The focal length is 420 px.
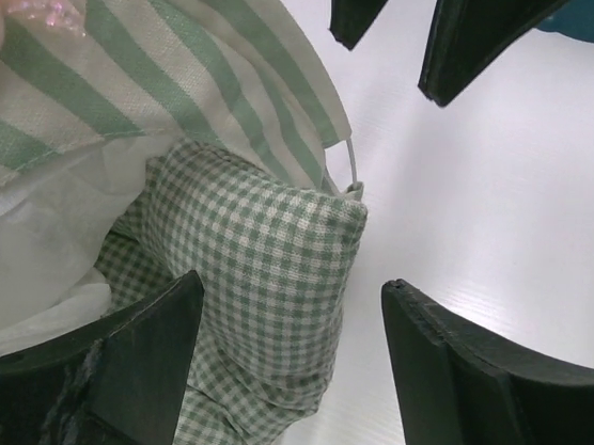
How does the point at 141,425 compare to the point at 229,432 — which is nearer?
the point at 141,425

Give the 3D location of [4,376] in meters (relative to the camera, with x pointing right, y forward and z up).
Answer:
(-0.043, 0.061, -0.023)

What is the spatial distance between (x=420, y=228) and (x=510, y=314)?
0.305ft

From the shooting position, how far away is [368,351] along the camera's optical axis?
0.300 metres

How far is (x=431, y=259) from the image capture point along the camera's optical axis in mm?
327

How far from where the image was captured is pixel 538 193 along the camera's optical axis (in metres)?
0.350

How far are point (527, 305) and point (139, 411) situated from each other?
0.301 m

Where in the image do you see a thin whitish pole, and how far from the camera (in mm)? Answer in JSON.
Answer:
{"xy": [353, 163], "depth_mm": 355}

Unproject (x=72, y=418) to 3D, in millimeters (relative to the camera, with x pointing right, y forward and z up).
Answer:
(-41, 75, -36)

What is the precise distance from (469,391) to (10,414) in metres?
0.073

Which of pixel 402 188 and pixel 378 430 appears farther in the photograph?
pixel 402 188

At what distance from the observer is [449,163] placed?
1.181 ft

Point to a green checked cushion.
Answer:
[269,254]

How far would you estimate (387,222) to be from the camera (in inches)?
13.34

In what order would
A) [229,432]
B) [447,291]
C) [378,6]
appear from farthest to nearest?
1. [447,291]
2. [229,432]
3. [378,6]

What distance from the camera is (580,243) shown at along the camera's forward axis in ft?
1.092

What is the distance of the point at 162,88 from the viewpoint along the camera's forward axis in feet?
0.457

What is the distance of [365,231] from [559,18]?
0.298m

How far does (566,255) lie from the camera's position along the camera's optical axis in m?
0.329
